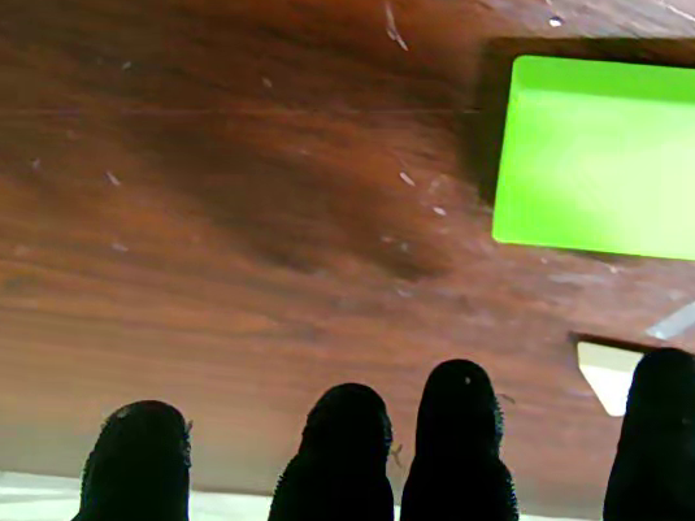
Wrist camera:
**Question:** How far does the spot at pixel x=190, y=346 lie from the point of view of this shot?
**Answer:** 25.1 centimeters

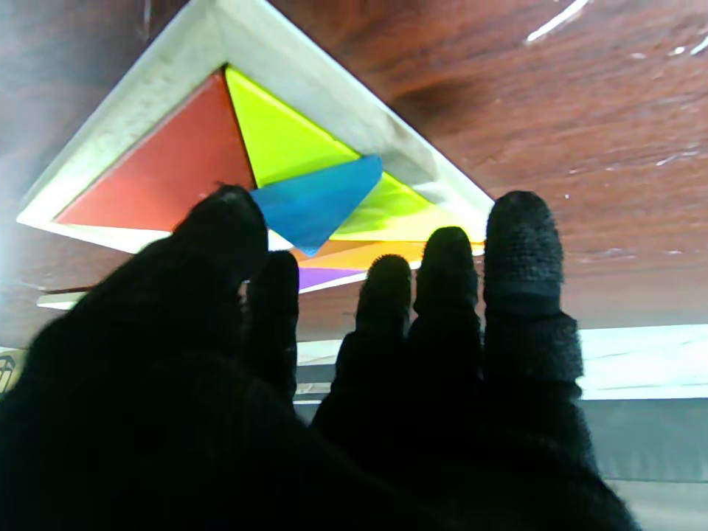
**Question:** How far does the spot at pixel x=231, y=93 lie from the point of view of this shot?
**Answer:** 10.2 centimeters

